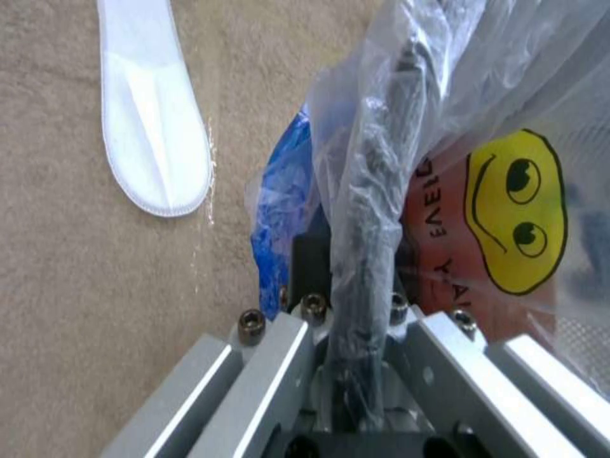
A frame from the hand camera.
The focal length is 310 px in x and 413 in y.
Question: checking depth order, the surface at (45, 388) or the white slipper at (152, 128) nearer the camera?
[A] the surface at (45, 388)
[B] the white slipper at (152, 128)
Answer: A

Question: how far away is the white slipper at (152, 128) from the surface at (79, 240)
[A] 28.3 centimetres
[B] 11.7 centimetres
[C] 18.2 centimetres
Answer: B

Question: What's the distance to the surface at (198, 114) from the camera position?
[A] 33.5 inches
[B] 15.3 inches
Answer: B

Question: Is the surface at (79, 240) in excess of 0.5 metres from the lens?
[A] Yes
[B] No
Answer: B

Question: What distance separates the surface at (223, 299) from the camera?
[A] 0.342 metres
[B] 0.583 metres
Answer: A

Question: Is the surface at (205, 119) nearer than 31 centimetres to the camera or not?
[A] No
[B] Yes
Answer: A

